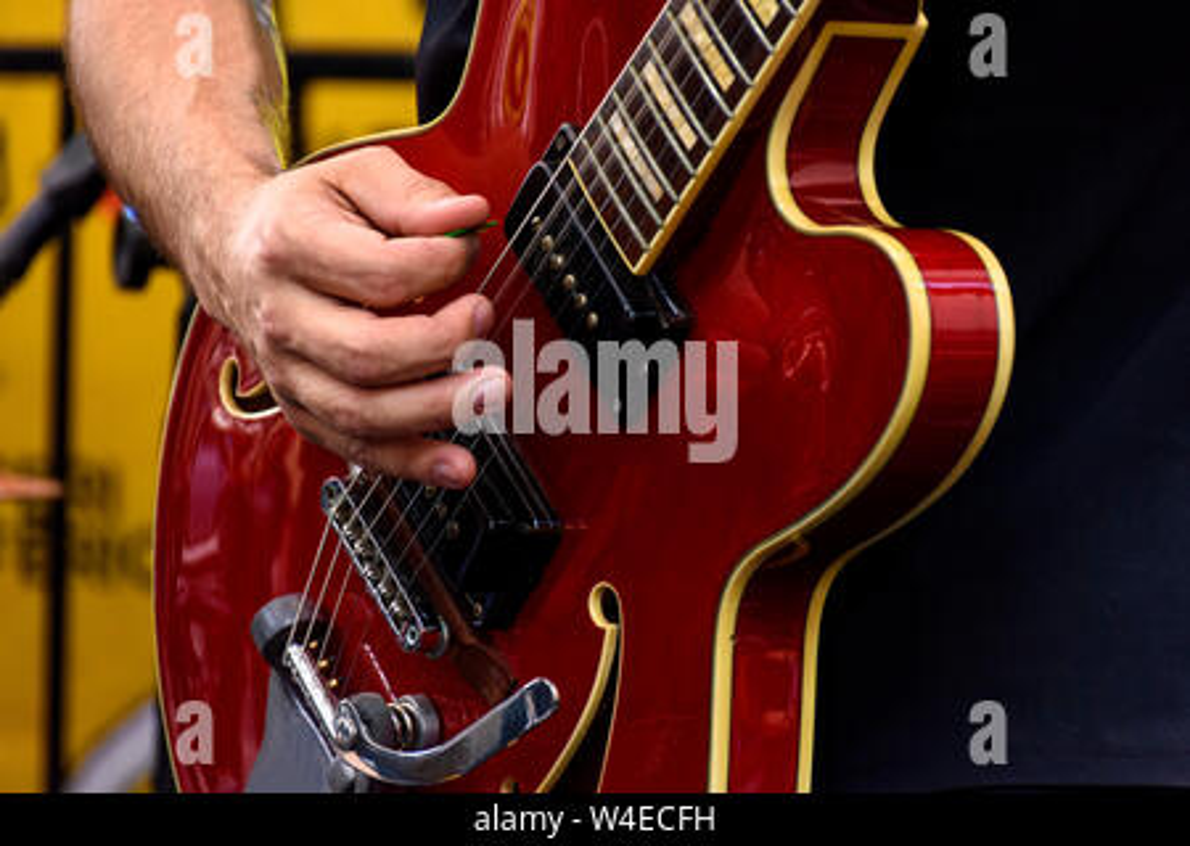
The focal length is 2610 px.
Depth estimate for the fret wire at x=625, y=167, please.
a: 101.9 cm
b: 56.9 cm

a

